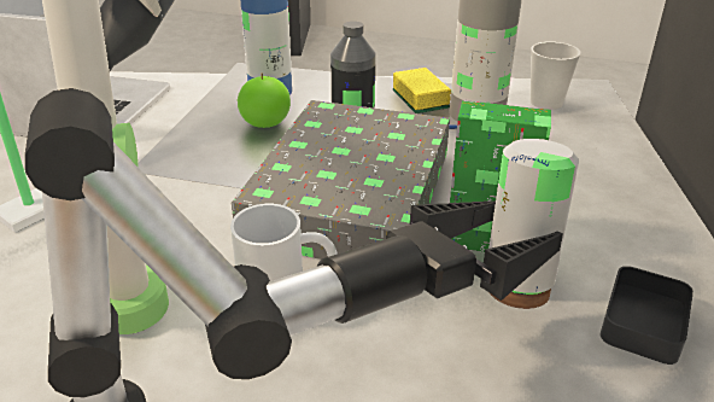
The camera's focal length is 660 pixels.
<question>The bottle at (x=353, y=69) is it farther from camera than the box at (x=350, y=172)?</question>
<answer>yes</answer>
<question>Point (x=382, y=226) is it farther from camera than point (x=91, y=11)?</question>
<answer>yes</answer>
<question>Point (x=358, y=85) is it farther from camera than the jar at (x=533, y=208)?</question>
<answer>yes</answer>
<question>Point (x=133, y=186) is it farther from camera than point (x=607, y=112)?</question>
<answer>no</answer>
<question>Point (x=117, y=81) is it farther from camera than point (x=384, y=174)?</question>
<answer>yes</answer>
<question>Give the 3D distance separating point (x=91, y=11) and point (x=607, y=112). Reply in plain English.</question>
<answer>About 821 millimetres.</answer>
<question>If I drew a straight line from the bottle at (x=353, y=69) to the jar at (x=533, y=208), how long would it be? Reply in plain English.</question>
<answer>roughly 487 millimetres</answer>
